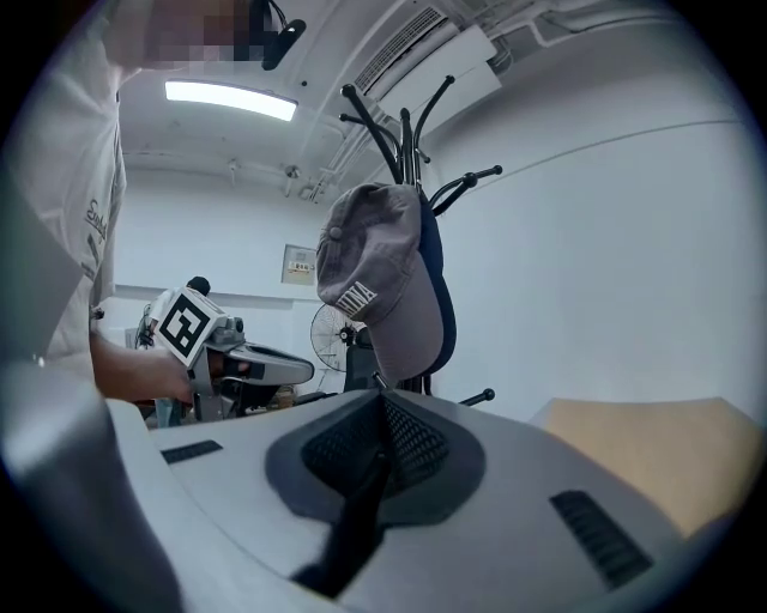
Please work out how wide the cap near [374, 278] is. -> about 131 mm
